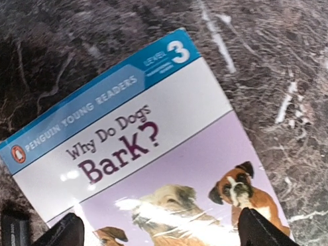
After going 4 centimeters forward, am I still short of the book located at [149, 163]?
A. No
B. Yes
B. Yes
